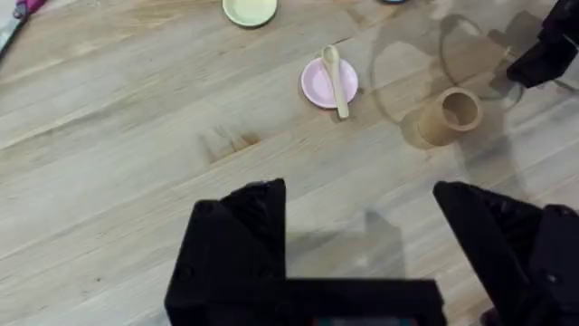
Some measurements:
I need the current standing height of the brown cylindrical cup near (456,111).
~59 millimeters.
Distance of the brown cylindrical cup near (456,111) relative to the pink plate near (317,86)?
~189 millimeters.
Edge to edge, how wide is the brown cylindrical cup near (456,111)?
~53 millimeters.
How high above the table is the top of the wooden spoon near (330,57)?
~19 millimeters.
